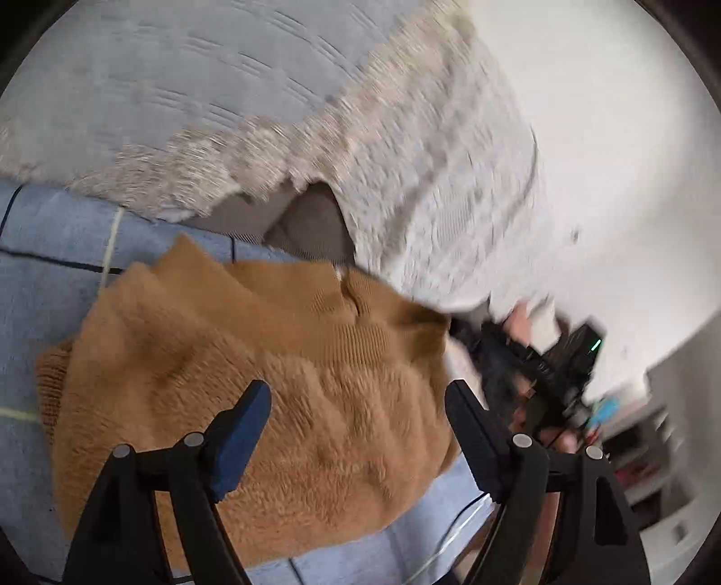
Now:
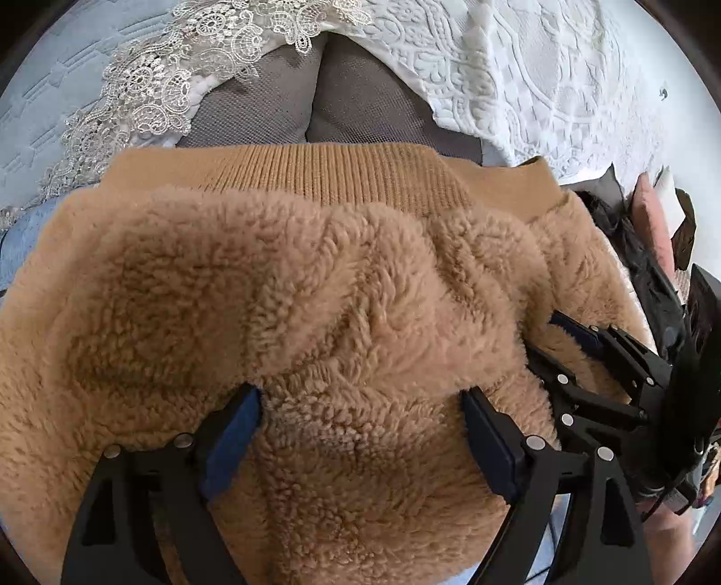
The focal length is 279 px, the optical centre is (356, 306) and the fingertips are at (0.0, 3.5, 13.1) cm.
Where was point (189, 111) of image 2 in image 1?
[214, 203]
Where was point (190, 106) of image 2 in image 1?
[217, 199]
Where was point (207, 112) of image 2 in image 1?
[223, 207]
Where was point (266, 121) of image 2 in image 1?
[249, 222]
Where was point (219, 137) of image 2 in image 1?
[219, 225]
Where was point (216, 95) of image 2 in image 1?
[235, 198]
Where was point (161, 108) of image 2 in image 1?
[198, 191]
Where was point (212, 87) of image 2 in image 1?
[236, 193]
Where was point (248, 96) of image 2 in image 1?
[251, 205]
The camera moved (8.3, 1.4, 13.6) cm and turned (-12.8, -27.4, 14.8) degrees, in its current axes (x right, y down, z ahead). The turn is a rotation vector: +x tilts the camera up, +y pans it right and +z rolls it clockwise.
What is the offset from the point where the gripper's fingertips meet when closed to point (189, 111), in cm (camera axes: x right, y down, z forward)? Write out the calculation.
In image 1: (214, 203)
Lens distortion: too large to triangulate
Depth ≈ 16.8 cm
Right of the camera ≈ -14.9 cm
Down from the camera ≈ -17.4 cm
From the fingertips = (right, down, depth) − fingertips = (-14.9, -17.4, 16.8) − (0.0, 3.5, 13.1) = (-14.9, -20.9, 3.7) cm
Between the fingers? no
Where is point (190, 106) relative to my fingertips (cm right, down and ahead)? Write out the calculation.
In image 1: (217, 199)
Lens distortion: too large to triangulate
Depth ≈ 16.5 cm
Right of the camera ≈ -14.7 cm
Down from the camera ≈ -17.8 cm
From the fingertips = (right, down, depth) − fingertips = (-14.7, -17.8, 16.5) − (0.0, 3.5, 13.1) = (-14.7, -21.3, 3.4) cm
Between the fingers? no
